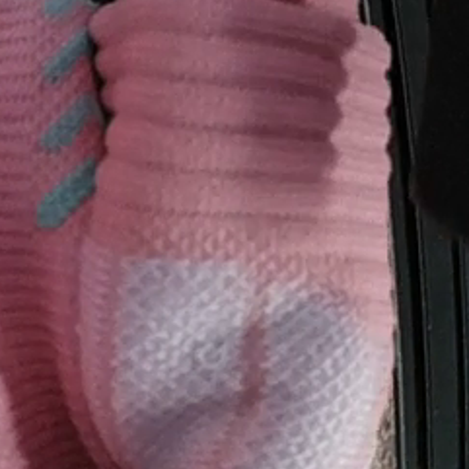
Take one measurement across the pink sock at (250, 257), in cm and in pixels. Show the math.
Actual span ≈ 3.5 cm
Endpoints: (82, 257), (388, 257)
Span in pixels = 388 - 82 = 306 px
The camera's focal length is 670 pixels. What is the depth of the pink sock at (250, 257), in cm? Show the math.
Depth = focal length * actual span / span in pixels = 670 * 3.5 / 306 = 7.7 cm
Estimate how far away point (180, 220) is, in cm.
6.9
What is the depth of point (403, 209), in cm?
16.8
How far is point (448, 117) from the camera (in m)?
0.064
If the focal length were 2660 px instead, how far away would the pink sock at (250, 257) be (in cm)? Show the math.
Depth = focal length * actual span / span in pixels = 2660 * 3.5 / 306 = 30.4 cm
